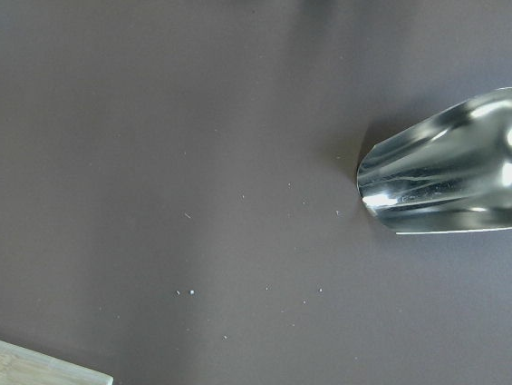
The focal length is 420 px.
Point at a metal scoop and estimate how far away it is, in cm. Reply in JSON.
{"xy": [439, 172], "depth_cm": 31.5}
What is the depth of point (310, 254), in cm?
33.4
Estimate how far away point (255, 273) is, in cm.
33.5
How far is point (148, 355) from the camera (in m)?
0.338
